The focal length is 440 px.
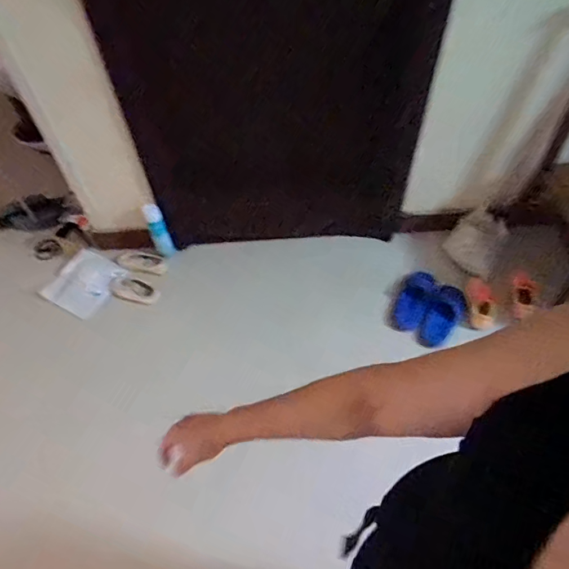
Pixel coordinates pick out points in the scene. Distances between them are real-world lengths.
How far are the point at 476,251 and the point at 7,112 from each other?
2.088 m

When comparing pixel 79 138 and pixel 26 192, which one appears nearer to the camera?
pixel 79 138

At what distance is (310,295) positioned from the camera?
7.427 feet

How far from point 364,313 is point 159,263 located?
1034mm

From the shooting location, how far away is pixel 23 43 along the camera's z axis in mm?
1393

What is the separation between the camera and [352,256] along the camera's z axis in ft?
6.789

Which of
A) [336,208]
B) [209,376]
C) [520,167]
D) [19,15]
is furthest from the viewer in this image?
[209,376]

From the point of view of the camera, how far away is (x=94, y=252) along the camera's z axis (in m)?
2.025

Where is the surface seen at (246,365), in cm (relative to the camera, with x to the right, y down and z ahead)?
(-21.5, 45.8, 250.1)

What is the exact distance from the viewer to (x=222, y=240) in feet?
6.735

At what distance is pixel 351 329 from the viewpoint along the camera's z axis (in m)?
2.325

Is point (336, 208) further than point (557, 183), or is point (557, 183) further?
point (336, 208)

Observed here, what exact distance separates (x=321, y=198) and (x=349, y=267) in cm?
39.5

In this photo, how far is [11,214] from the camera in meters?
2.267

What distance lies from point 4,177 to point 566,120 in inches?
90.89

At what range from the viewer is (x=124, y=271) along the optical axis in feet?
6.509

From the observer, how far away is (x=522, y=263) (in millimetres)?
1763

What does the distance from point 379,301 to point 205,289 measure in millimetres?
866

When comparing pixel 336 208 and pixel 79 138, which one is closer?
pixel 79 138

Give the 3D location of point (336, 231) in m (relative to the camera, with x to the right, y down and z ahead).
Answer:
(0.246, -0.252, 2.090)

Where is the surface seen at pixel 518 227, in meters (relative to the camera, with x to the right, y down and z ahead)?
(0.954, -0.234, 1.804)

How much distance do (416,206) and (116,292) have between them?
1.384 meters

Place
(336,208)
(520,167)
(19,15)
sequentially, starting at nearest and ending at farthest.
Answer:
(19,15) < (520,167) < (336,208)
